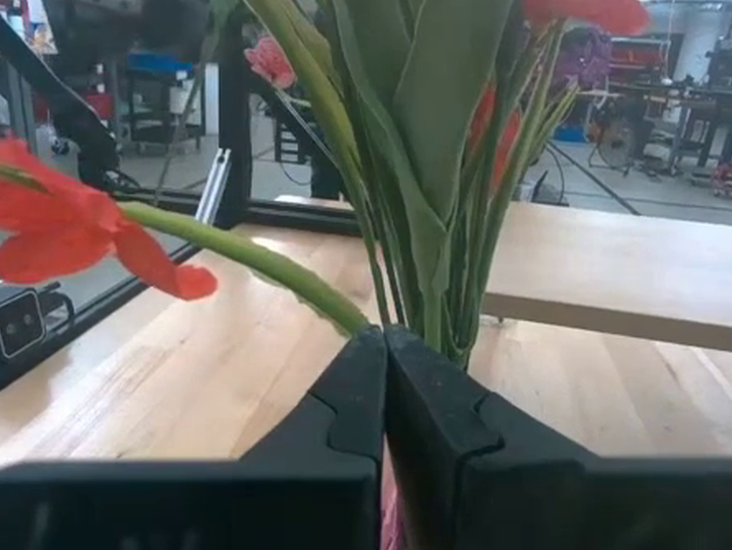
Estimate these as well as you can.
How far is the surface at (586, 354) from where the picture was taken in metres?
~0.51 meters
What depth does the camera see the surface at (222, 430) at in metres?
~0.35 meters
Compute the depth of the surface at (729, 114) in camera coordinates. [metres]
~3.98 meters
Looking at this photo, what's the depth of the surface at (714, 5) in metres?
~3.81 meters
